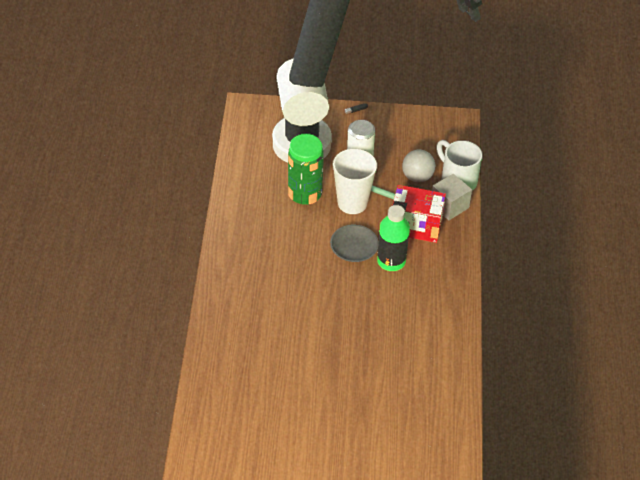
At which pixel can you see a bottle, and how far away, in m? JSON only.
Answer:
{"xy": [393, 240], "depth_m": 2.493}

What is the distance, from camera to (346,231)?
2.612 m

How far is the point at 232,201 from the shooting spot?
267.0 cm

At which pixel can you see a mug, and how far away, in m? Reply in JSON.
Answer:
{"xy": [461, 161], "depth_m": 2.726}

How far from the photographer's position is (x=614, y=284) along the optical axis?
347.6 cm

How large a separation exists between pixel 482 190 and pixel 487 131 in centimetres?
23.1

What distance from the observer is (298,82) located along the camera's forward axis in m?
2.598

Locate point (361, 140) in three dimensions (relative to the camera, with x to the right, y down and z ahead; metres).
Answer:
(0.082, -0.196, 2.612)

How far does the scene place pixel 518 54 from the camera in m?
4.040

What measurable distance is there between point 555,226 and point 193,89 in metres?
1.133

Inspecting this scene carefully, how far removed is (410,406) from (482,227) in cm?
129.9

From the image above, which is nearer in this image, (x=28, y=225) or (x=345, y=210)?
(x=345, y=210)

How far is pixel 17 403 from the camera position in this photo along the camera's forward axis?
3.202 metres

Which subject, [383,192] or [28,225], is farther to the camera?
[28,225]

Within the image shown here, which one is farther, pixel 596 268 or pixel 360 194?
pixel 596 268

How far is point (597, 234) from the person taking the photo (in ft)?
11.762

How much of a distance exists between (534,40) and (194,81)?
1.051 meters

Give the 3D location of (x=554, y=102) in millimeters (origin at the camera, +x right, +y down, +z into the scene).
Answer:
(690, -404, 3909)

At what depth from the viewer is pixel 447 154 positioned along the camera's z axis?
8.808 ft
